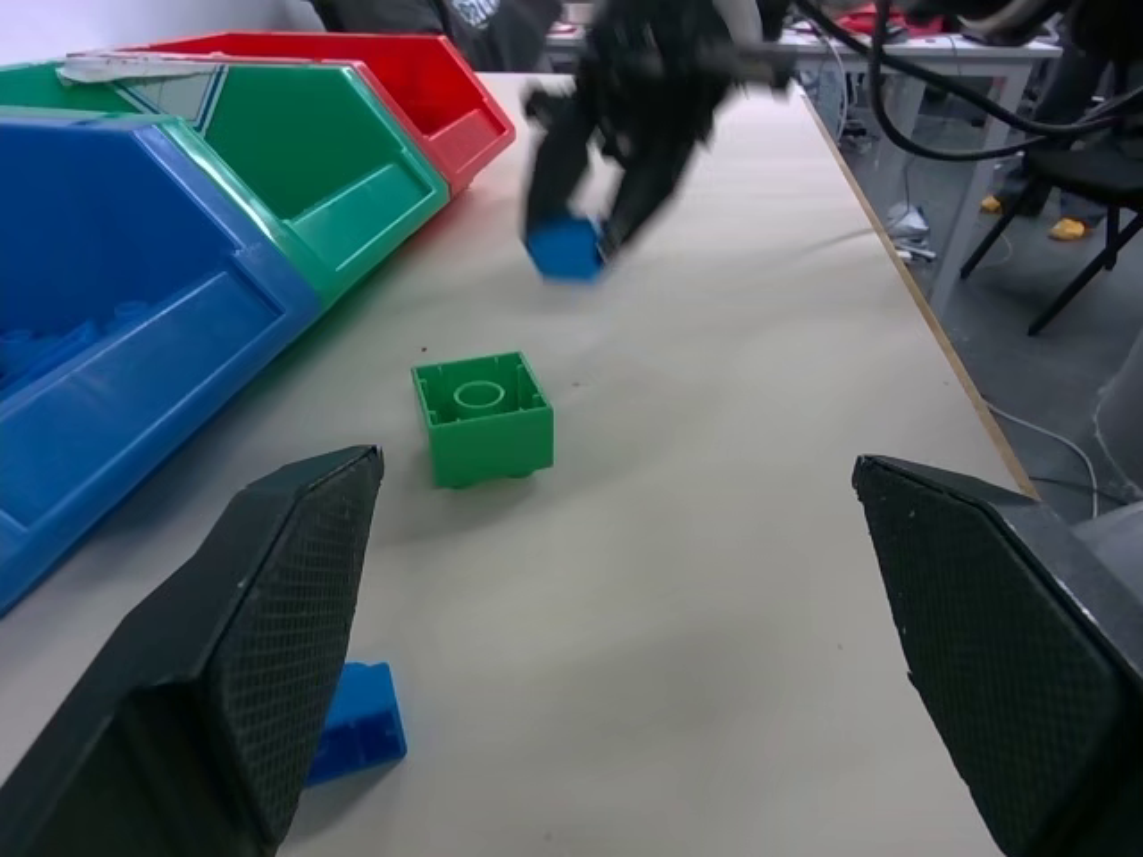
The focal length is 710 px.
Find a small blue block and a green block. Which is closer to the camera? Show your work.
Small blue block: at (561, 249), depth ~ 24.1 cm
Green block: at (490, 418), depth ~ 17.8 cm
Compare the depths: 17.8 < 24.1
Closer: green block
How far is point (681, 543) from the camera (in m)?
0.171
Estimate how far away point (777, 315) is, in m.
0.274
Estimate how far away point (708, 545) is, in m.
0.170
